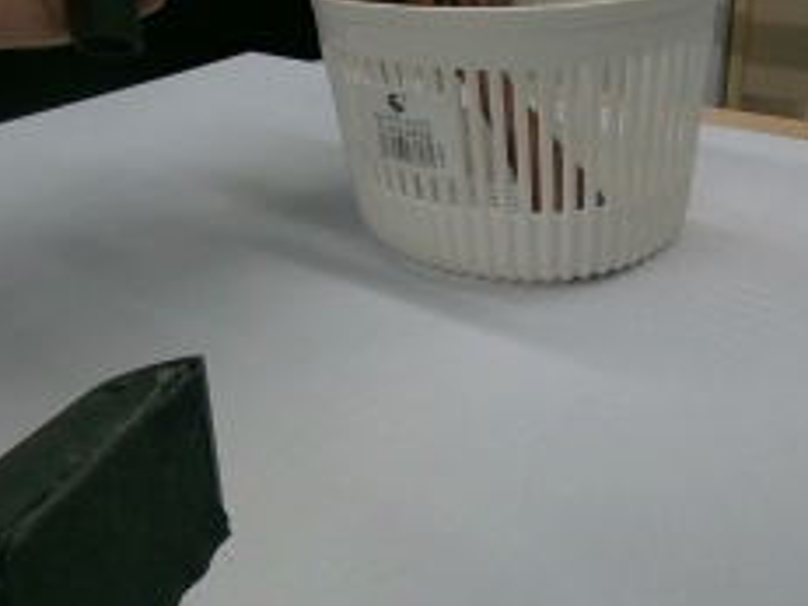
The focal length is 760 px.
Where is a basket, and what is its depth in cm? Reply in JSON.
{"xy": [522, 141], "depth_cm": 26.1}
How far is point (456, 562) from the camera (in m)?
0.18
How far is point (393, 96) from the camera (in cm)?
26.6
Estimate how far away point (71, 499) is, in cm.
6.3
